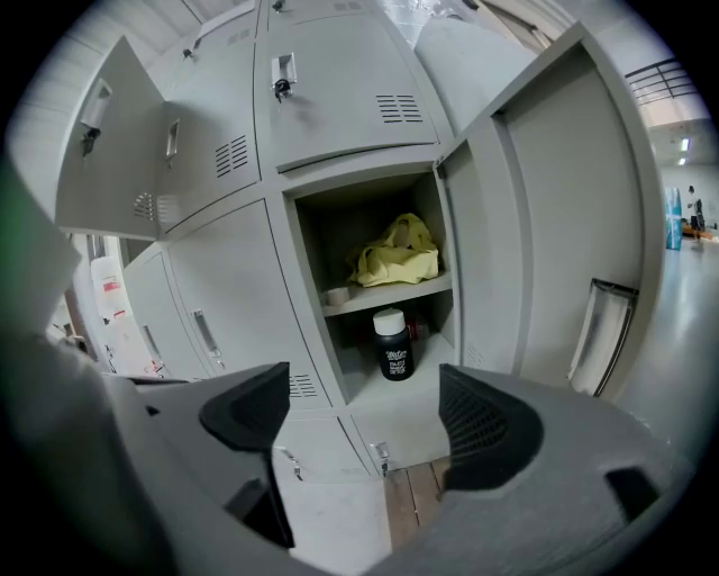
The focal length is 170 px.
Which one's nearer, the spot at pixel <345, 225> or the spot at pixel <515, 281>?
The spot at pixel <515, 281>.
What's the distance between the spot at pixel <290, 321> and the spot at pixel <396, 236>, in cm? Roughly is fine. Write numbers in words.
Thirty-three centimetres.
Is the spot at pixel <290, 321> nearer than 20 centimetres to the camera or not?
No.
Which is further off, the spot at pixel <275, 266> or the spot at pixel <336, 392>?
The spot at pixel <336, 392>.
